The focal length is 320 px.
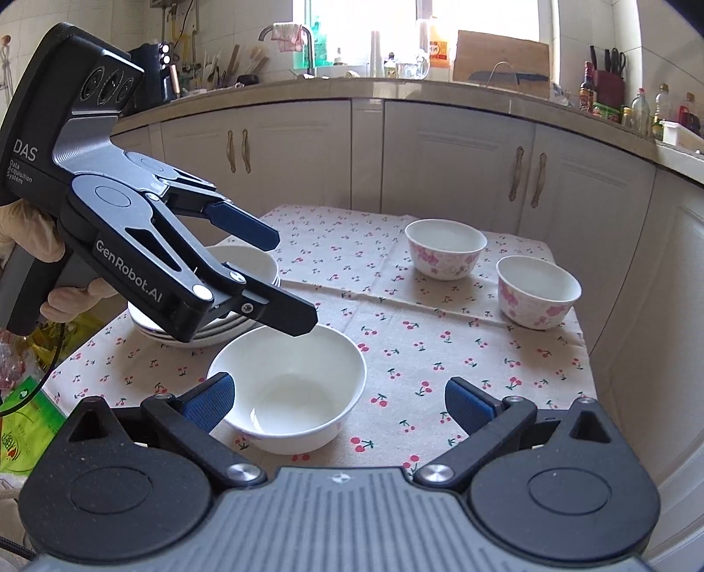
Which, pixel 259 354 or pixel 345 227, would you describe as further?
pixel 345 227

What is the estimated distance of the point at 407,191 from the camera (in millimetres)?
812

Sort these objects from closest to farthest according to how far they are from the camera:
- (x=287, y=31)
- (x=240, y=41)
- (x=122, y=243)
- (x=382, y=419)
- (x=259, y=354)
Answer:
(x=122, y=243) → (x=382, y=419) → (x=259, y=354) → (x=287, y=31) → (x=240, y=41)

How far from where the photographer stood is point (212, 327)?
27.9cm

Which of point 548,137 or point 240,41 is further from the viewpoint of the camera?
point 240,41

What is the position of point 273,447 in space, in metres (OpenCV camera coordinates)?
(-0.045, 0.096, 0.199)

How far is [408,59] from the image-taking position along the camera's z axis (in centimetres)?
65.8

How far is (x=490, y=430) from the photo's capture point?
72 mm

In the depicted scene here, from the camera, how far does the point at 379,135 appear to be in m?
0.753

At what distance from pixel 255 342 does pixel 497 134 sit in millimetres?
725

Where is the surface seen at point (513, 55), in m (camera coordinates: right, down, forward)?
(0.599, -0.860, 0.779)

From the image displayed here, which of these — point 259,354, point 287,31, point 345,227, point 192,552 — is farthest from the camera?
point 287,31

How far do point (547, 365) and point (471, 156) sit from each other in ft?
1.988

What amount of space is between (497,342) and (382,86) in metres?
0.636

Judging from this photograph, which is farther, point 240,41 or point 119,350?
point 240,41

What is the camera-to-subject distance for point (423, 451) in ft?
0.713

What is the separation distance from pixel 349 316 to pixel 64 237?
0.293 meters

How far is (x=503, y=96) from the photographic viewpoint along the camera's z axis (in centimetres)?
55.0

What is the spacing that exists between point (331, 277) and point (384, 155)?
19.95 inches

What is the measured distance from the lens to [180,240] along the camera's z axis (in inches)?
4.56

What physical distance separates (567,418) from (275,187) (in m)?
0.987

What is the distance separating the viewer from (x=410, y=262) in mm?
459

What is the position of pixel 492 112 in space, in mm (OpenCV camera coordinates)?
(353, -444, 616)
